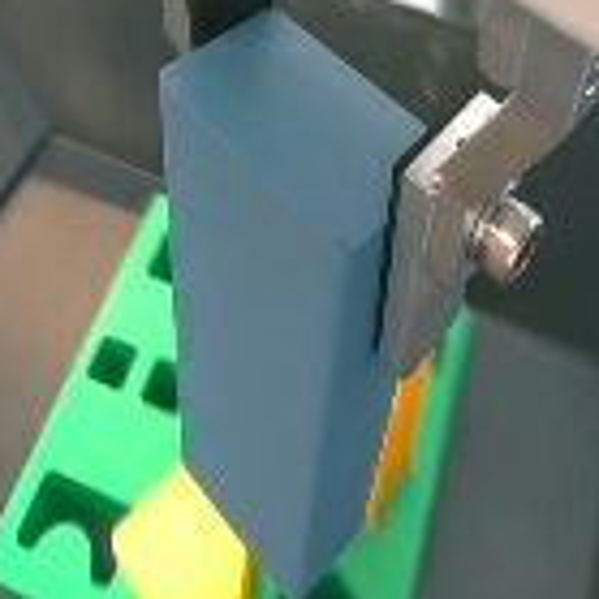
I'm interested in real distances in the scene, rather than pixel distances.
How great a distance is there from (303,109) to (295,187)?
17 millimetres

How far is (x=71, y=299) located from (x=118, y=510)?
0.166 meters

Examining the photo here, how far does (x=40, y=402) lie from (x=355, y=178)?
0.403m

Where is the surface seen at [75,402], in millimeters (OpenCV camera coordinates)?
(-139, 48, 411)

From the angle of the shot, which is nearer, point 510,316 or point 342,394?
point 342,394

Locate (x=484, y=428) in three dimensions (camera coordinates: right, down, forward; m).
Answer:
(0.127, 0.067, 0.461)

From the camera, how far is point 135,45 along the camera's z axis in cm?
52.8

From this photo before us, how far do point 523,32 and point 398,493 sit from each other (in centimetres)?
30.7

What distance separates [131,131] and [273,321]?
45.7cm

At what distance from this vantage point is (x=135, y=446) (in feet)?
1.303

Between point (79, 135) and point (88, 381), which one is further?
point (79, 135)

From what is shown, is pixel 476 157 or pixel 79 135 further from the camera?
pixel 79 135

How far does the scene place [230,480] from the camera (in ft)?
0.604

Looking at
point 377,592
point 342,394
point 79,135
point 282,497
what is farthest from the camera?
point 79,135

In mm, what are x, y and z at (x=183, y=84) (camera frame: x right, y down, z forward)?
(-23, -32, 136)

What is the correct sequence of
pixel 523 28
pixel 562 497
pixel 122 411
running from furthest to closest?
pixel 562 497 > pixel 122 411 > pixel 523 28

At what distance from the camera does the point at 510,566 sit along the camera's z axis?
0.415 meters

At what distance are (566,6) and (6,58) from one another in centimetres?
59.4

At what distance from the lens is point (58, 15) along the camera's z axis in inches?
21.51

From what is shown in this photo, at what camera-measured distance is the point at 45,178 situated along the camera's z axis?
571 millimetres

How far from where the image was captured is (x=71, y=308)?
1.666ft

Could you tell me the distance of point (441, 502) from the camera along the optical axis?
436 mm

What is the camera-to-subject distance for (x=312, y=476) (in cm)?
15.5
